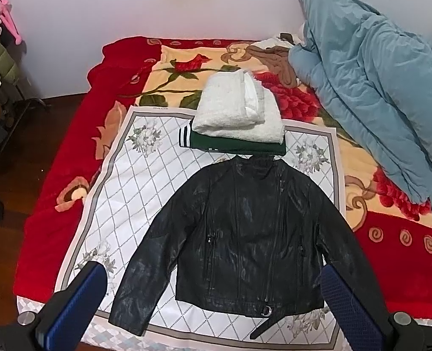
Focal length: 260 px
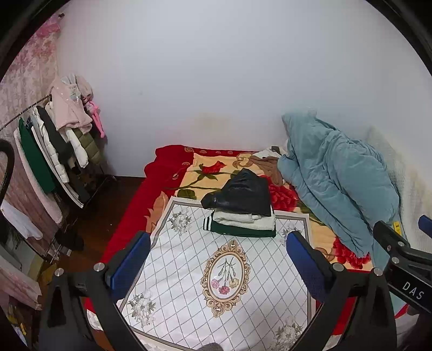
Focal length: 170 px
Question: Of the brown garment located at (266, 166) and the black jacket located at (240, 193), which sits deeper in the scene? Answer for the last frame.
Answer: the brown garment

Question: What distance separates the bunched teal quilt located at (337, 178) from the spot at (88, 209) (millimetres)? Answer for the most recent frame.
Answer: approximately 2177 millimetres

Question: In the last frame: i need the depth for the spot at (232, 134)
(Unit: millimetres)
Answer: approximately 1239 millimetres

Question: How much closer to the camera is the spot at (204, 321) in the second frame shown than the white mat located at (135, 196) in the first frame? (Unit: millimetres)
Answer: 311 millimetres

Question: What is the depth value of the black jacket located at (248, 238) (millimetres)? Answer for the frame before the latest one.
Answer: approximately 678 millimetres

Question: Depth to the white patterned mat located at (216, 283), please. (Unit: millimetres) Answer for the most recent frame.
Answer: approximately 582 millimetres

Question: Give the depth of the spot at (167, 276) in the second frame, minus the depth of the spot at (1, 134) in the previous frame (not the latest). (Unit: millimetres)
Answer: -511 millimetres

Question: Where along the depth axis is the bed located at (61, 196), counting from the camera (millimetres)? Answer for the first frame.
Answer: approximately 754 millimetres

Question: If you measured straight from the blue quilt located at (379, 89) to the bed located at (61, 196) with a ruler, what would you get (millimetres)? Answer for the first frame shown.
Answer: approximately 1176 millimetres

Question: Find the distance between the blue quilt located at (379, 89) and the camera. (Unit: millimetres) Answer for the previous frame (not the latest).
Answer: approximately 774 millimetres

